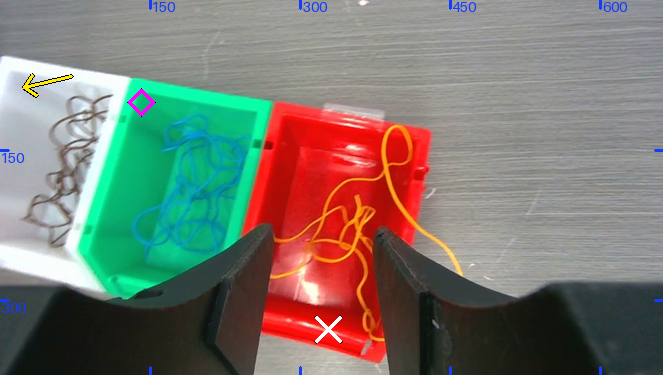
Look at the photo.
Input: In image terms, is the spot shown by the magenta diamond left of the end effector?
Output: yep
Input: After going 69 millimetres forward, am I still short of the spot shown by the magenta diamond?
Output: yep
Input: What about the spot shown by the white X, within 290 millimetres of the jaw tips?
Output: yep
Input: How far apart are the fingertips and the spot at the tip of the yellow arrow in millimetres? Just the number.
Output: 320
